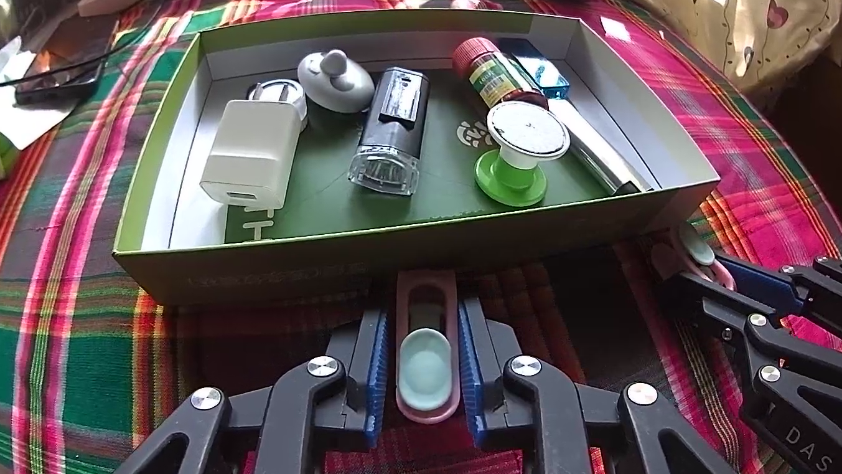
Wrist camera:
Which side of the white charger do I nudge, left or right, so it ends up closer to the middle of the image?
left
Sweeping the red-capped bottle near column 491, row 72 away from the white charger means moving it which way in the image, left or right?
right
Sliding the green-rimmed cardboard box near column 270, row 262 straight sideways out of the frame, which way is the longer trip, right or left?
right
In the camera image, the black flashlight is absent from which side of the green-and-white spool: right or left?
right
